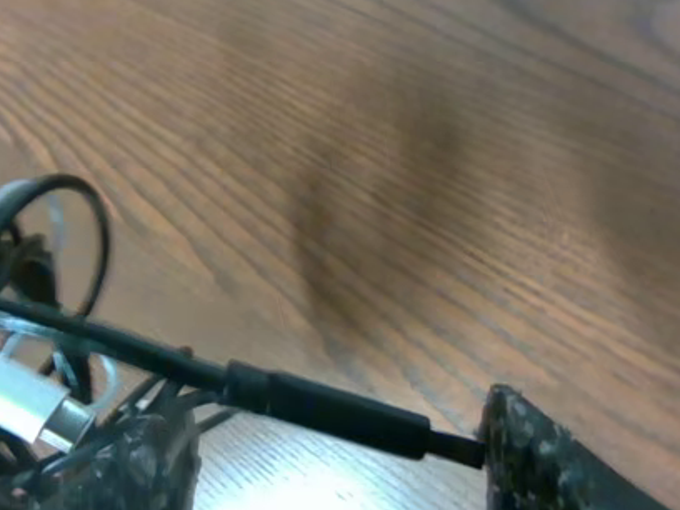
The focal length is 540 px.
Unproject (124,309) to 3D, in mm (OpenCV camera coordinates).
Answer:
(-137, 34, 338)

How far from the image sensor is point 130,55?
15.38 inches

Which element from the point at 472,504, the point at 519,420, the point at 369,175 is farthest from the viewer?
the point at 369,175

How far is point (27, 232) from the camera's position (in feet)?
1.24

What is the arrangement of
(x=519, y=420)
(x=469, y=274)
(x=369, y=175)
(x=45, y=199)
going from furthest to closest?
(x=45, y=199)
(x=369, y=175)
(x=469, y=274)
(x=519, y=420)

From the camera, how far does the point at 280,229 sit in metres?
0.32

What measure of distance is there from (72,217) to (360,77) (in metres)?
0.22

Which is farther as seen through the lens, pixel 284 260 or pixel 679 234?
pixel 284 260

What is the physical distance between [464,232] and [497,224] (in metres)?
0.02

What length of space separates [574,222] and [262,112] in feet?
0.64

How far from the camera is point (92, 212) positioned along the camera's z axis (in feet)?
1.20

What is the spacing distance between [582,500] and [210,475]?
0.27 meters

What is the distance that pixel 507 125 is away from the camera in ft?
0.96

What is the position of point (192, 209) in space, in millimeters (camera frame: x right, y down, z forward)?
(-94, -29, 341)

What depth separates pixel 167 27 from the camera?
1.267 ft

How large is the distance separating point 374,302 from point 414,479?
3.54 inches

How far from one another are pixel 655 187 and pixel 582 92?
62mm

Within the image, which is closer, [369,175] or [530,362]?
[530,362]

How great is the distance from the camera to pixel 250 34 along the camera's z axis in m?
0.36

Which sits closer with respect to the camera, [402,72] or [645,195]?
[645,195]

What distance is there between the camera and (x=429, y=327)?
11.02 inches

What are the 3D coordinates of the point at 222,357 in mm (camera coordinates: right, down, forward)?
(-68, 59, 310)

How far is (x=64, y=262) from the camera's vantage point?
0.36 metres
